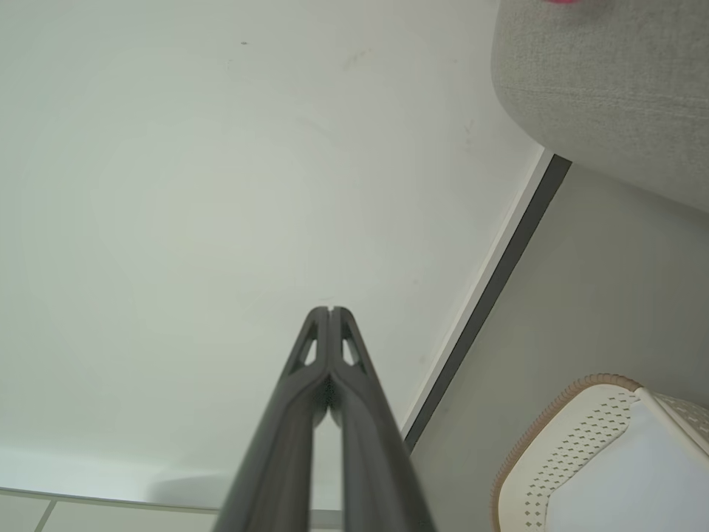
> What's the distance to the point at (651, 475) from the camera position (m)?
Approximately 0.389 m
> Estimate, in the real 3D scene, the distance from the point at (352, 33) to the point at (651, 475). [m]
Approximately 0.684 m
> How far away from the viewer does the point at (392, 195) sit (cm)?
Approximately 66.2 cm
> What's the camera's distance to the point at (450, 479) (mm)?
Approximately 818 mm
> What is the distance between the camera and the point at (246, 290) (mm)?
Approximately 711 mm
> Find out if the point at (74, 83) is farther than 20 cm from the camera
Yes
